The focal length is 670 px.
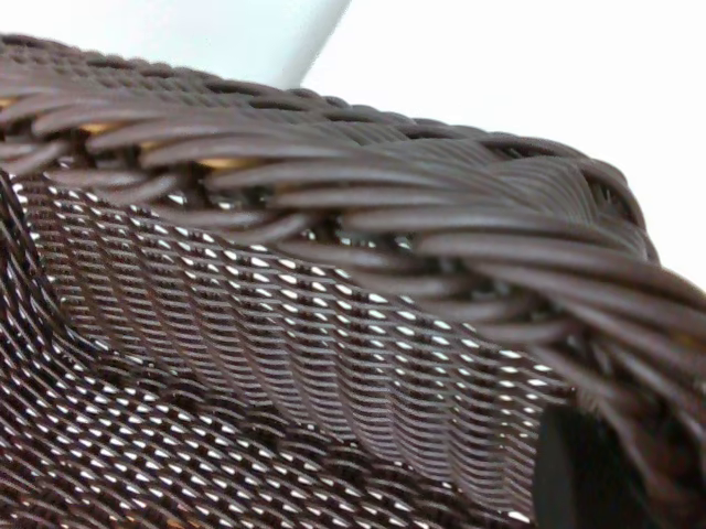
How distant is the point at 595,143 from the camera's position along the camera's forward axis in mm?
354

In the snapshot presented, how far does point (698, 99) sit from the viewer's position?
31.7cm

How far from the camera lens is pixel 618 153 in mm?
345

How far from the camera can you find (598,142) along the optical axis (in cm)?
35.3

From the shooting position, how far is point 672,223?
1.074 ft
